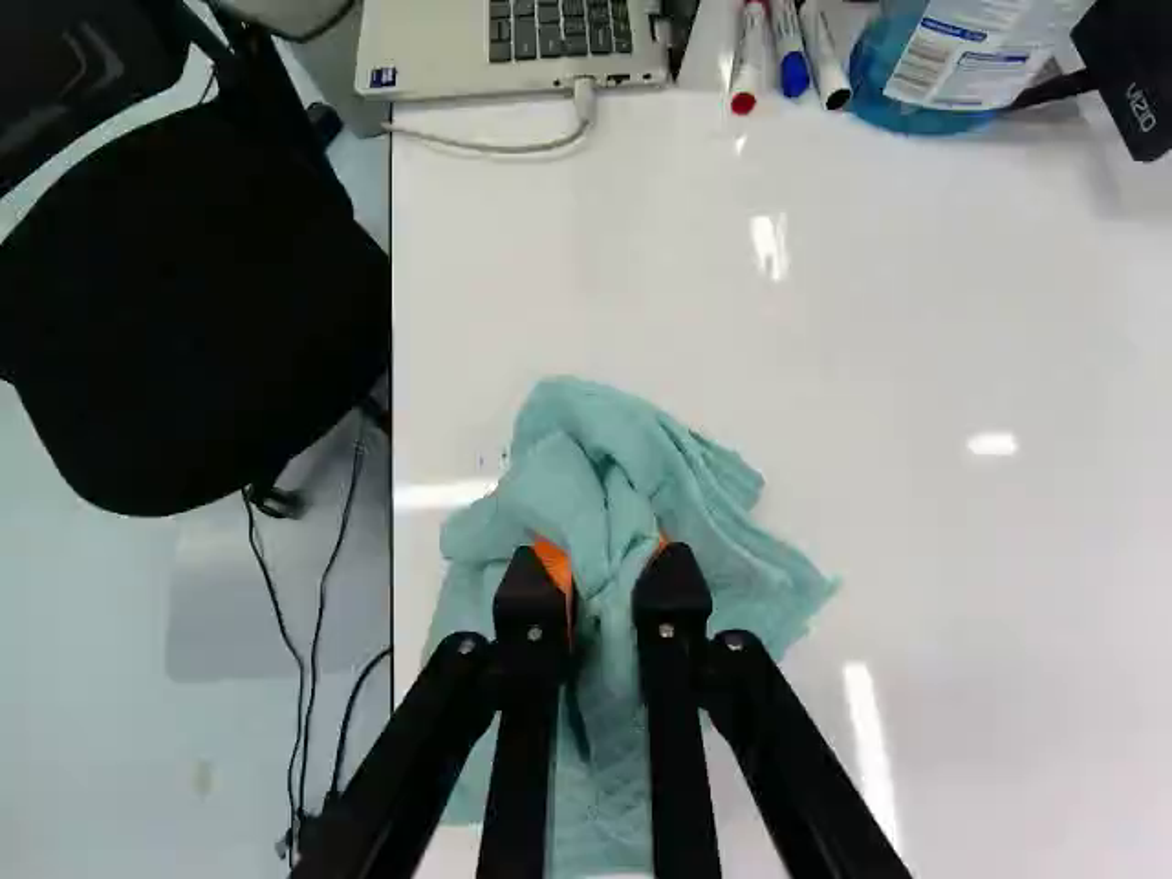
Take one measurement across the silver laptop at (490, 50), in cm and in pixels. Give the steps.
Real span ≈ 21.7 cm
Opposite edges: (359, 50), (665, 50)
Span in pixels = 665 − 359 = 306 px
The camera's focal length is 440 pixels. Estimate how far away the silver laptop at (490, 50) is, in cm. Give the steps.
Distance from the camera = focal length × real span / span in pixels = 440 × 21.7 / 306 = 31.2 cm
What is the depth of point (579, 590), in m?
0.127
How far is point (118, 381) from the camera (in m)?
0.491
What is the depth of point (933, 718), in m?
0.214
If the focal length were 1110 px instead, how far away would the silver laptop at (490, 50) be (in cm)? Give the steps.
Distance from the camera = focal length × real span / span in pixels = 1110 × 21.7 / 306 = 78.7 cm
